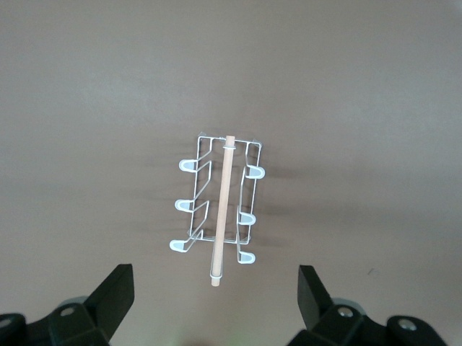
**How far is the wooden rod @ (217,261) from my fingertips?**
The straight-line distance between the gripper tips and the wooden rod @ (217,261) is 30.3 centimeters.

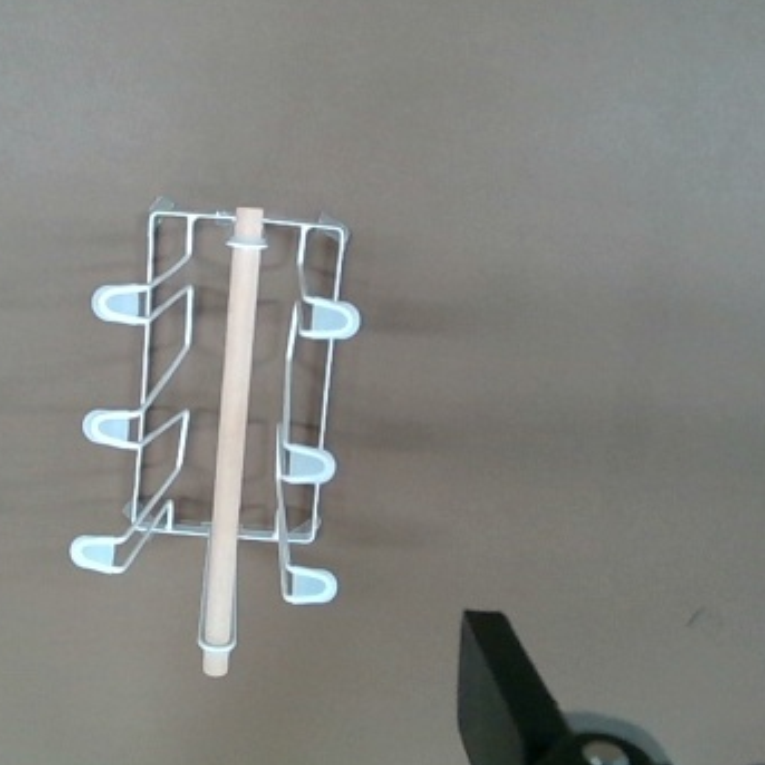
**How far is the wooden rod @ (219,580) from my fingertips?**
The straight-line distance between the gripper tips and the wooden rod @ (219,580) is 29.6 centimeters.

